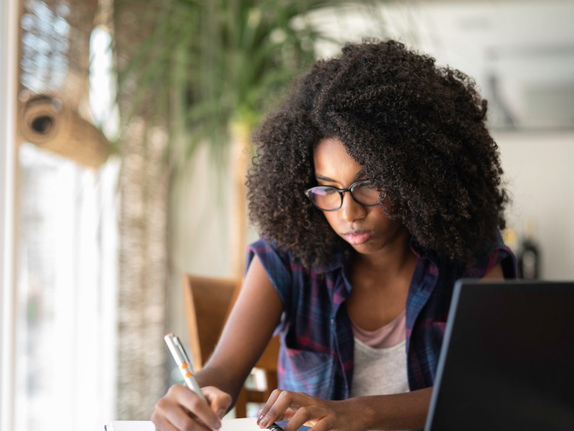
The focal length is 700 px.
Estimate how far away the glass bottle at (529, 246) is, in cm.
296.3
